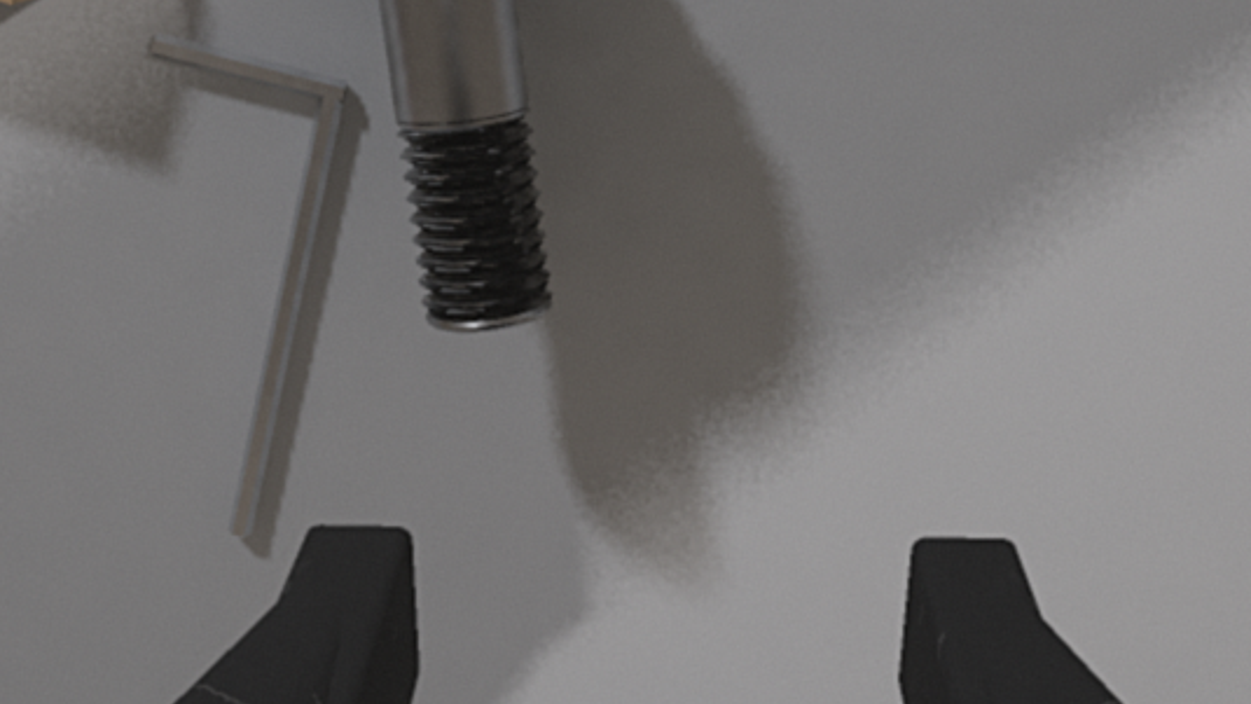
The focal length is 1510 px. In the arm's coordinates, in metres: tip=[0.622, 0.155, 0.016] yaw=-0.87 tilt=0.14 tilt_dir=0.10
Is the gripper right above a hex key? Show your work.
Hex key: pixel (298, 239)
Spot straight below the gripper: (628, 379)
Offset right in the image: about -0.043 m
Offset up in the image: about 0.020 m
Image right, in the arm's axes = (cos(yaw), sin(yaw)) = (cos(-0.87), sin(-0.87)) = (0.645, -0.764)
Image up, in the arm's axes = (-sin(yaw), cos(yaw)) = (0.764, 0.645)
Move = offset right * image right + offset up * image up = -0.043 * (0.645, -0.764) + 0.020 * (0.764, 0.645) = (-0.012, 0.046) m
Target = tip + move = (0.622, 0.155) + (-0.012, 0.046) = (0.610, 0.201) m
Distance to move = sqrt((-0.012)^2 + 0.046^2) = 0.048 m
Lined up (within 0.02 m)? 0.048 >= 0.02, so no
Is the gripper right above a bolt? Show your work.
Bolt: pixel (450, 31)
Spot straight below the gripper: (628, 379)
Offset right in the image: about -0.021 m
Offset up in the image: about 0.050 m
Image right, in the arm's axes = (cos(yaw), sin(yaw)) = (cos(-0.87), sin(-0.87)) = (0.645, -0.764)
Image up, in the arm's axes = (-sin(yaw), cos(yaw)) = (0.764, 0.645)
Move = offset right * image right + offset up * image up = -0.021 * (0.645, -0.764) + 0.050 * (0.764, 0.645) = (0.025, 0.048) m
Target = tip + move = (0.622, 0.155) + (0.025, 0.048) = (0.647, 0.203) m
Distance to move = sqrt(0.025^2 + 0.048^2) = 0.054 m
Lined up (within 0.02 m)? 0.054 >= 0.02, so no
